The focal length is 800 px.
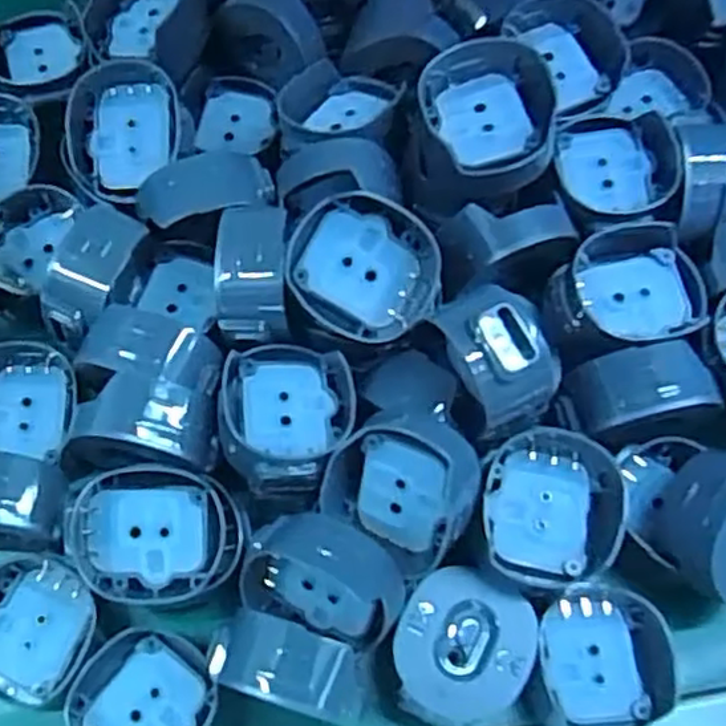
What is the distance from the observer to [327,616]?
0.14 m

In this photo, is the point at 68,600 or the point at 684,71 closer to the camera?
the point at 68,600

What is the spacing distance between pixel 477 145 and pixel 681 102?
6.4 centimetres

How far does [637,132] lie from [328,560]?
0.11 metres

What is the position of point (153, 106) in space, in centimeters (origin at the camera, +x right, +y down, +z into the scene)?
(-4.6, -5.4, 17.8)

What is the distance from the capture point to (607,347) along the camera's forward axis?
0.532ft

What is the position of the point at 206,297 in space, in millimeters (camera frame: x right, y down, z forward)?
(-34, -13, 171)

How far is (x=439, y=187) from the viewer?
0.17m

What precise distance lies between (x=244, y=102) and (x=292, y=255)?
0.06 meters

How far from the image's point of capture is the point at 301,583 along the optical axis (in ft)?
0.48

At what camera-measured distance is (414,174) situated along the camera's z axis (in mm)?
178

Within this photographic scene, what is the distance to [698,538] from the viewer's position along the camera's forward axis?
0.15 m

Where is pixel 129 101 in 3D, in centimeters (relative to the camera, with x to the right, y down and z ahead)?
(-5.1, -5.6, 17.8)

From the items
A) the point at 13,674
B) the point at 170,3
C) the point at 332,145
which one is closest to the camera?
the point at 13,674

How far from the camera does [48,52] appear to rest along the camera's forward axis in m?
0.20

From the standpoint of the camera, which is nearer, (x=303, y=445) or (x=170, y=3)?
(x=303, y=445)

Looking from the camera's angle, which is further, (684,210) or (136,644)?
(684,210)

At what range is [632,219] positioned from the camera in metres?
0.18

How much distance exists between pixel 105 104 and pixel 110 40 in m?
0.02

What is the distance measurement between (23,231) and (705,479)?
0.494 ft

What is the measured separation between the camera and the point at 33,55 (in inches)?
7.83

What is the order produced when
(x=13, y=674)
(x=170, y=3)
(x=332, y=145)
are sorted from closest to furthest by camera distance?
(x=13, y=674), (x=332, y=145), (x=170, y=3)
